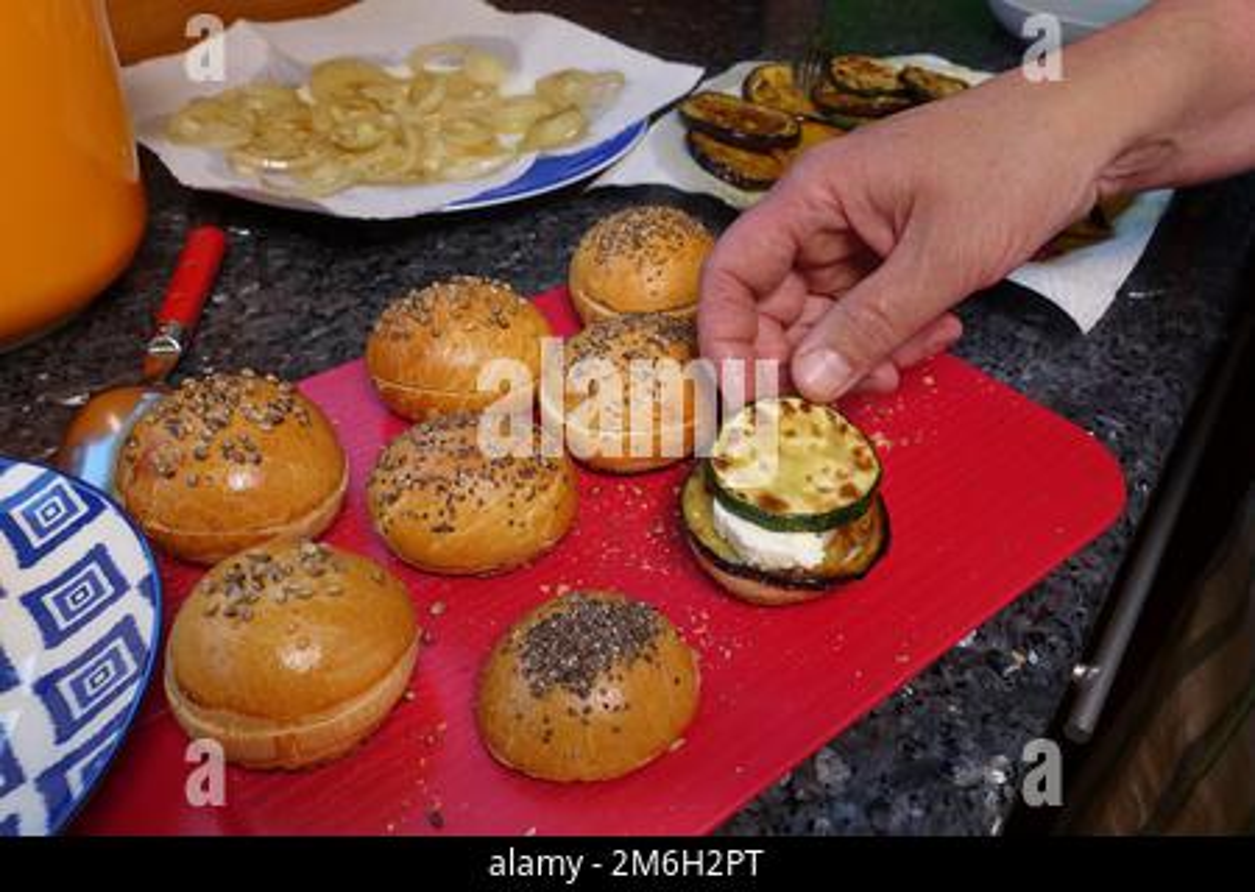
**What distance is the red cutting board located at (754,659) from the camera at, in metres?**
0.50

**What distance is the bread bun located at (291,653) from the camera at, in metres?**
0.46

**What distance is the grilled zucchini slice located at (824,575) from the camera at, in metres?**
0.51

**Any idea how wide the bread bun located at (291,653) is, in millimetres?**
73

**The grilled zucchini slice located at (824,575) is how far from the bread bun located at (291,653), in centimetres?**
16

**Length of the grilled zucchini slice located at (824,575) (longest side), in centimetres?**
6

